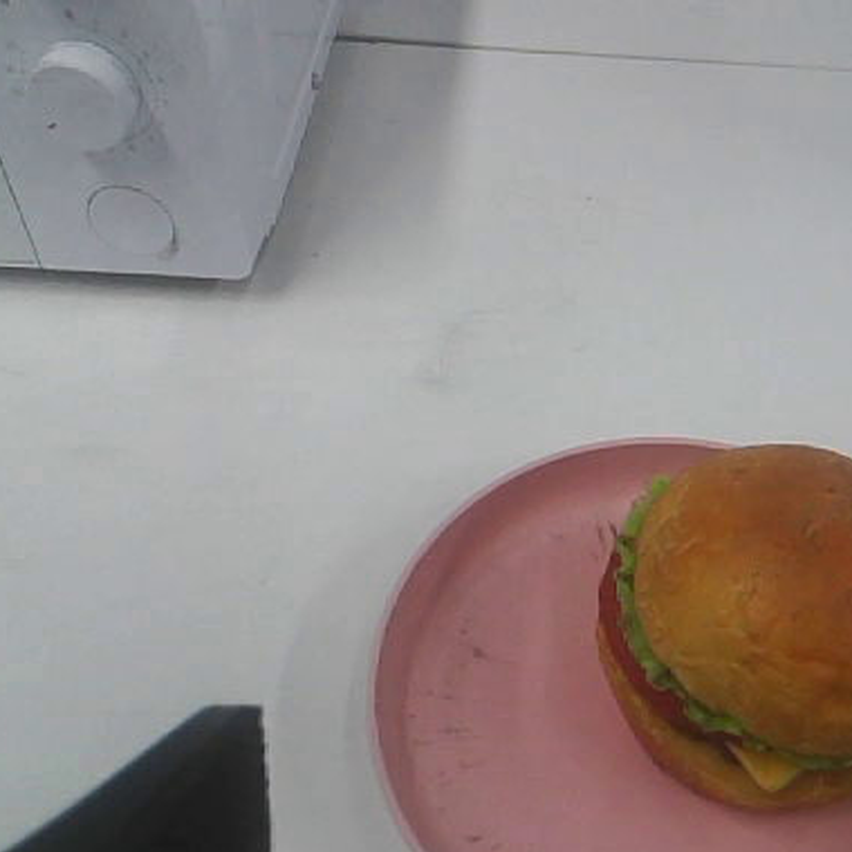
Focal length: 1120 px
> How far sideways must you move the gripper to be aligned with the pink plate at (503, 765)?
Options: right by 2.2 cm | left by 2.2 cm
left by 2.2 cm
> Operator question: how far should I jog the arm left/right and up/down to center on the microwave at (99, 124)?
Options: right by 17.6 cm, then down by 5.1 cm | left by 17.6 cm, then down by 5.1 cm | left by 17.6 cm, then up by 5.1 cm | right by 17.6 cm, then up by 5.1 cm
left by 17.6 cm, then up by 5.1 cm
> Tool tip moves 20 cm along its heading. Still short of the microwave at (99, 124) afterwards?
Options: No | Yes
Yes
